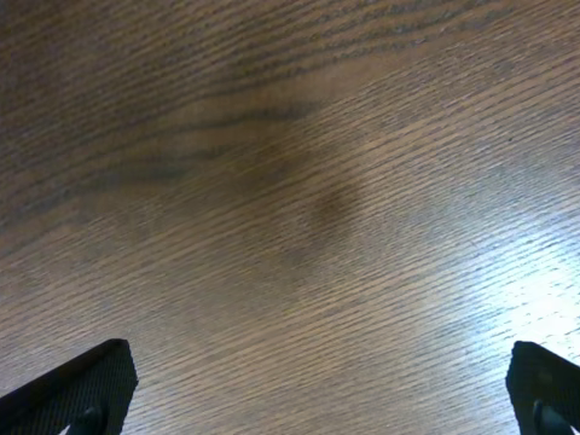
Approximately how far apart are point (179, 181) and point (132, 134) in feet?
0.08

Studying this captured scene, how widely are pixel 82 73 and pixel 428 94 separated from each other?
12.7cm

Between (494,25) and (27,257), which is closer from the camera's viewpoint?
(494,25)

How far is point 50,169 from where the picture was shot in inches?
6.22

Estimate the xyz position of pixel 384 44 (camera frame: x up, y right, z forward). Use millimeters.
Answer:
(61, 34, 136)

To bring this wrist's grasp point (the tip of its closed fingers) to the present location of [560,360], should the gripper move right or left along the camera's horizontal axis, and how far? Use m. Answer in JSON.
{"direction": "right", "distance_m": 0.048}

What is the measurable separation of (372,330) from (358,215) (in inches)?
1.88

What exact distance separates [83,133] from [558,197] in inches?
7.12

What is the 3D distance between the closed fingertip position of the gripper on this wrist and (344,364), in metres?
0.07

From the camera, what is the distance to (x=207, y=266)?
0.16 metres

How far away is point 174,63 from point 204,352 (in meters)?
0.11

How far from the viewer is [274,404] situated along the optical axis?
0.549ft

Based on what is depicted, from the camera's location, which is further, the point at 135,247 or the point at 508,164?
the point at 135,247

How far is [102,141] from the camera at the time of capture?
15.3 cm

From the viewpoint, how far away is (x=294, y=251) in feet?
0.50

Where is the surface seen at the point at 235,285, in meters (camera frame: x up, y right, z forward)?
(-0.027, -0.022, 0.159)

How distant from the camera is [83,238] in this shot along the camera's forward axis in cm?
16.2

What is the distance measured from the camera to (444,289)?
0.15m

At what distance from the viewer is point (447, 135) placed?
139mm

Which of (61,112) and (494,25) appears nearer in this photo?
(494,25)

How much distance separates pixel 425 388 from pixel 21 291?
0.17m

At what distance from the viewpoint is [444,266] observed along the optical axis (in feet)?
0.49

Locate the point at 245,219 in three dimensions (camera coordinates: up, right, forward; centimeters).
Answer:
(-0.1, -1.7, 15.3)

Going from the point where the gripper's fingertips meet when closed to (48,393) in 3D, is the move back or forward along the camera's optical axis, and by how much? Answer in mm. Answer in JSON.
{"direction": "back", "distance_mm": 24}

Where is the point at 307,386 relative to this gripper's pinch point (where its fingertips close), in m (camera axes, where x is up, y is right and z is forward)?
(-0.036, 0.001, 0.070)
